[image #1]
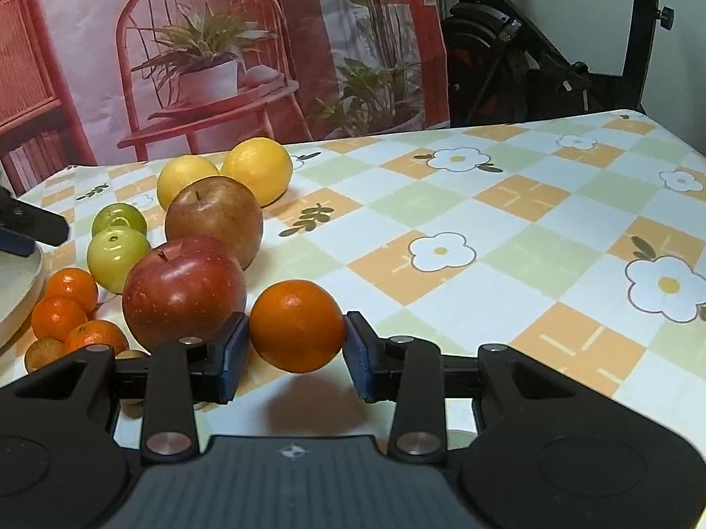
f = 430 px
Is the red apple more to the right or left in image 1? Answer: Left
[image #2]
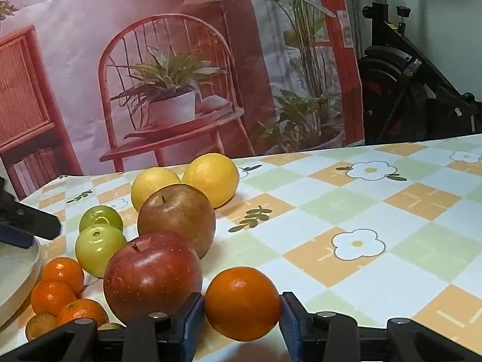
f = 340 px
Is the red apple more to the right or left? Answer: Left
